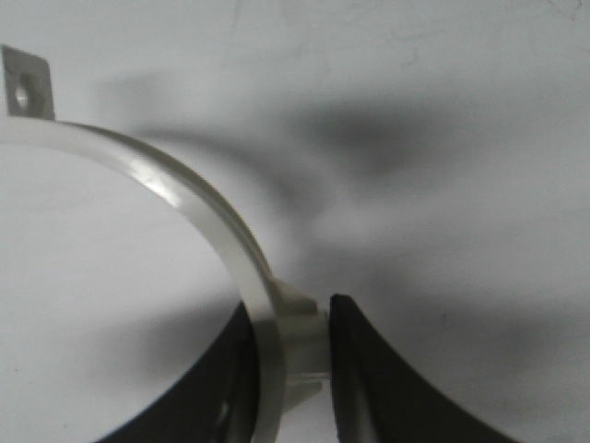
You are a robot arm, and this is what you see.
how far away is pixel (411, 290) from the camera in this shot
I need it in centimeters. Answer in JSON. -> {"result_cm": 16.9}
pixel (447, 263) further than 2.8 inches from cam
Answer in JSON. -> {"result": true}
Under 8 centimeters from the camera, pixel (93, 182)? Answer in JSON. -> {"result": false}
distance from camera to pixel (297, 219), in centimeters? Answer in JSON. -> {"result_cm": 16.4}
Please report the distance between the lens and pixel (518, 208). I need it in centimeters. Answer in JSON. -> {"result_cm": 17.1}
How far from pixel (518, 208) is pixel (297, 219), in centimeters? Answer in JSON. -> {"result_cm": 8.3}
